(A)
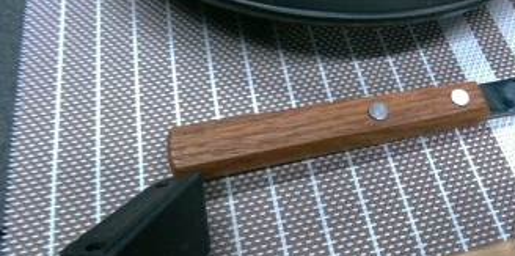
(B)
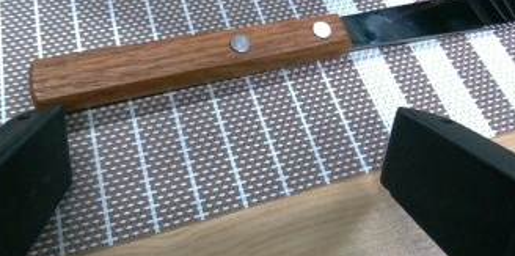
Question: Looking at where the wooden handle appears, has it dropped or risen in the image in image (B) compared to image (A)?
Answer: risen

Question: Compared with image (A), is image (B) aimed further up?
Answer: no

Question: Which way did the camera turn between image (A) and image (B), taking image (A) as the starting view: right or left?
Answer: right

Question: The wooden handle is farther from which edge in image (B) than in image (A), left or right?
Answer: right

